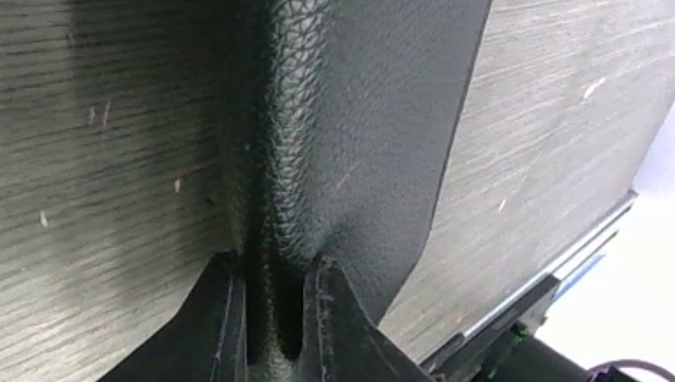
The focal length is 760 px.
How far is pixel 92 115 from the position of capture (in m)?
0.14

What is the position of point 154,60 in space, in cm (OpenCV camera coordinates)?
(-3.5, -2.5, 14.1)

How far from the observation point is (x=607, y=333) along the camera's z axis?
2.652ft

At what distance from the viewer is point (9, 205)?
0.426ft

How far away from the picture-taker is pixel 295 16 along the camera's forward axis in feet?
0.36

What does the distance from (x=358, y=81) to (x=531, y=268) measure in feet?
1.37

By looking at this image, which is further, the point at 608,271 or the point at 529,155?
the point at 608,271

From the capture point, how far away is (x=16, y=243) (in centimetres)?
13.6

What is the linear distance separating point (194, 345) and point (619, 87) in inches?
16.71

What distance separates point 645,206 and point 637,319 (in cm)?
12.0

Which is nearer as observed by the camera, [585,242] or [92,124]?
[92,124]

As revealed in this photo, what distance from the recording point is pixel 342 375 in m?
0.09

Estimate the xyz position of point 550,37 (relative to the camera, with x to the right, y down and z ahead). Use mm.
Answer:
(87, -64, 320)

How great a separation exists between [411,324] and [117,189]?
24.0cm

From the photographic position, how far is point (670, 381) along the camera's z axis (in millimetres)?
523

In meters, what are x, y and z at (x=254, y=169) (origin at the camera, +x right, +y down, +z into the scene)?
(-0.013, -0.003, 0.121)

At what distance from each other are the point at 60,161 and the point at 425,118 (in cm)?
8.0

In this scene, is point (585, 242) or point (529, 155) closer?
point (529, 155)

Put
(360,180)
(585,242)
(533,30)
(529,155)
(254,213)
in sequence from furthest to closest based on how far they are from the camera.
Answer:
(585,242) > (529,155) > (533,30) > (360,180) > (254,213)

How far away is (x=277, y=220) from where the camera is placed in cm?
12.8

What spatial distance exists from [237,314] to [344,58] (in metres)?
0.05

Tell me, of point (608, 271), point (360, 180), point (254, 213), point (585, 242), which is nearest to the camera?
point (254, 213)

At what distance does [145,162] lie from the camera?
0.15 m
